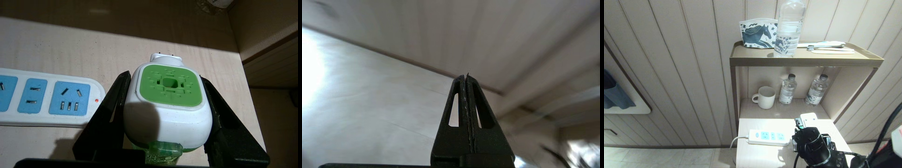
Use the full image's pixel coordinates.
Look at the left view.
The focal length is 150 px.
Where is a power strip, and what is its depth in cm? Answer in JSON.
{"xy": [46, 100], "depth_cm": 15.2}
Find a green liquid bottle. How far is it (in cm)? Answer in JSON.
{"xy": [160, 153], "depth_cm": 7.2}
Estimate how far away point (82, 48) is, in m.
0.212
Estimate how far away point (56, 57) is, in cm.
19.7
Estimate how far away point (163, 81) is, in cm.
9.3
